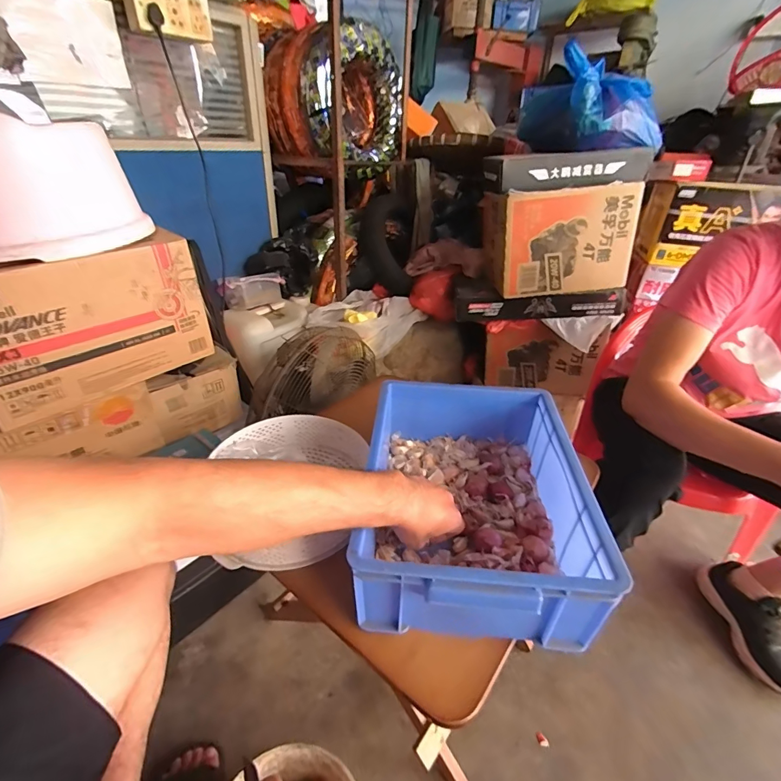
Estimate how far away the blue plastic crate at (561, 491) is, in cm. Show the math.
Edge pixels: (347, 560), (624, 560)
Real span ≈ 36.7 cm
Apparent span = 624 - 347 = 277 px
Focal length ≈ 410 px
Depth = focal length * real span / apparent span = 410 * 36.7 / 277 = 54.3 cm
